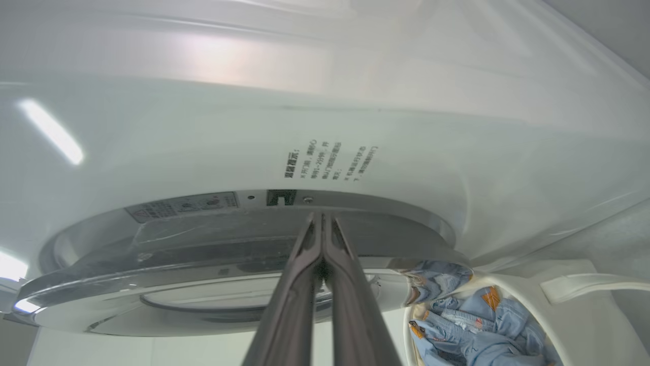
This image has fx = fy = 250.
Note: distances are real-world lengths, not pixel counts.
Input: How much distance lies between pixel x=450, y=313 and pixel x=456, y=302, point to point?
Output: Somewhere around 0.022 m.
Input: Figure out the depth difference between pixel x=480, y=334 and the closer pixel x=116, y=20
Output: Looks like 0.276 m.
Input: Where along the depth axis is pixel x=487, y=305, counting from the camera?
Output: Maybe 0.413 m.
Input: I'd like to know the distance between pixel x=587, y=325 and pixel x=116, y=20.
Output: About 0.564 m.
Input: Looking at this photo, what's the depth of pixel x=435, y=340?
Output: Looks like 0.418 m.
